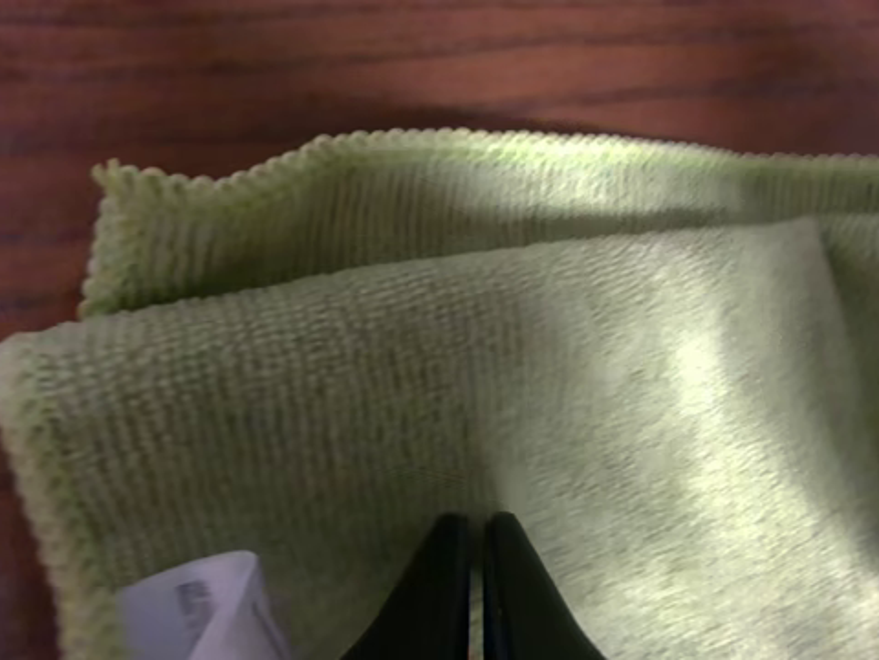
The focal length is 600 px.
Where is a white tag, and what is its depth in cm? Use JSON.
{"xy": [196, 613], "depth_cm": 7.6}
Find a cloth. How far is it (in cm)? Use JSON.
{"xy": [683, 349], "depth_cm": 10.3}
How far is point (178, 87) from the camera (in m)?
0.093
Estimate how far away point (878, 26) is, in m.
0.151
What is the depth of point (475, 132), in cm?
10.2
